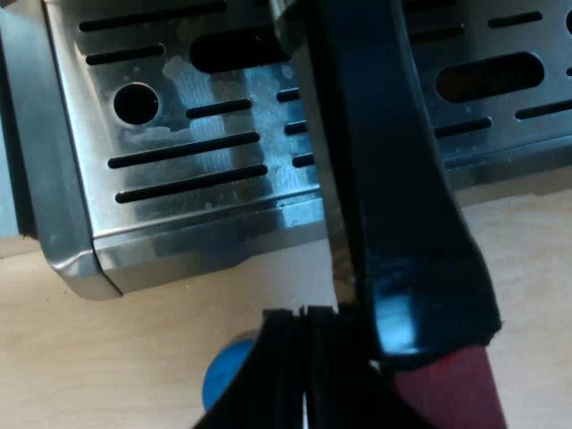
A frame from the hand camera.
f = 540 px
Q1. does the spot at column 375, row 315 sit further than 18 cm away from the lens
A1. no

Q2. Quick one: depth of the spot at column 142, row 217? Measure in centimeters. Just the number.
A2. 22.5

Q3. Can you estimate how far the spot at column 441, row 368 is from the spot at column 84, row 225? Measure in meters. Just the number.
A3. 0.173

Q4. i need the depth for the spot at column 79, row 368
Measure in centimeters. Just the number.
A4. 27.4

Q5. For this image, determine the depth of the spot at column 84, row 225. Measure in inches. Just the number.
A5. 8.8

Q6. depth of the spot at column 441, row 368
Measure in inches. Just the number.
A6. 3.7

